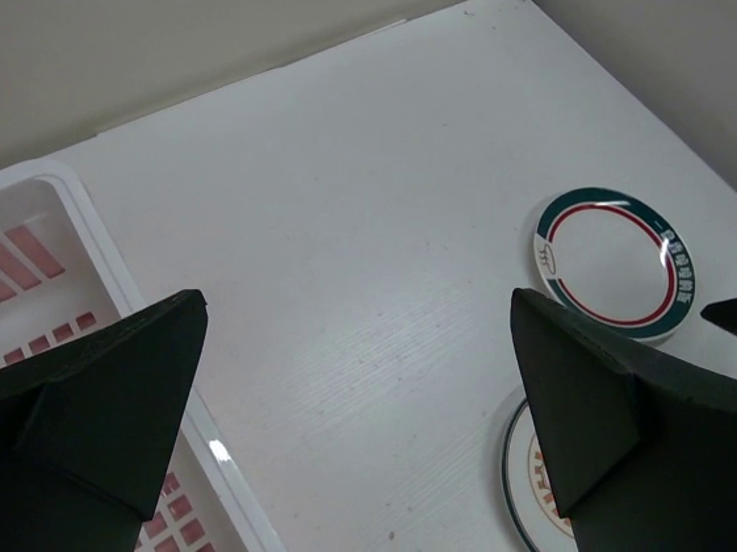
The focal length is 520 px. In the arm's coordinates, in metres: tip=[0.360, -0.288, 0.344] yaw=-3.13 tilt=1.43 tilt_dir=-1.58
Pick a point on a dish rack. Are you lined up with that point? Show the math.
Dish rack: at (38, 275)
Spot straight below the gripper: (319, 462)
Error right in the picture ≈ -0.240 m
Error up in the picture ≈ 0.132 m
Picture right, in the arm's axes = (cos(yaw), sin(yaw)) = (cos(-3.13), sin(-3.13)) = (-1.000, -0.012)
Picture up, in the arm's axes = (-sin(yaw), cos(yaw)) = (0.012, -1.000)
Move = error right * picture right + error up * picture up = -0.240 * (-1.000, -0.012) + 0.132 * (0.012, -1.000) = (0.242, -0.129) m
Target = tip + move = (0.360, -0.288) + (0.242, -0.129) = (0.602, -0.417) m
Length of the move = sqrt(0.242^2 + (-0.129)^2) = 0.274 m
Lined up (within 0.02 m)? 0.274 >= 0.02, so no
